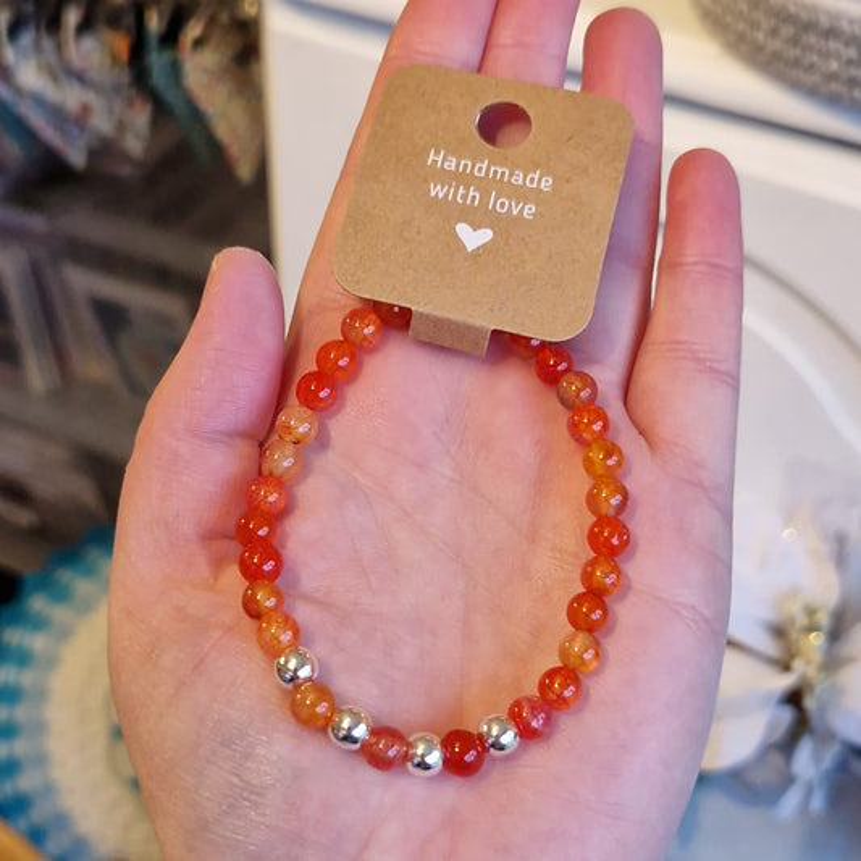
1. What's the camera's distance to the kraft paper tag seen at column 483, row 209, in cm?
21.9 cm.
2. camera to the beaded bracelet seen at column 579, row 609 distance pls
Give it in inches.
8.2 in.
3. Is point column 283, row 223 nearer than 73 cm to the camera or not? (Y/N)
Y.
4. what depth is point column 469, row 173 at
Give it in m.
0.220 m.
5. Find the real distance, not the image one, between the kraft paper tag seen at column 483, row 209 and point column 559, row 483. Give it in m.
0.044 m.
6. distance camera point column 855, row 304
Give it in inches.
9.7 in.
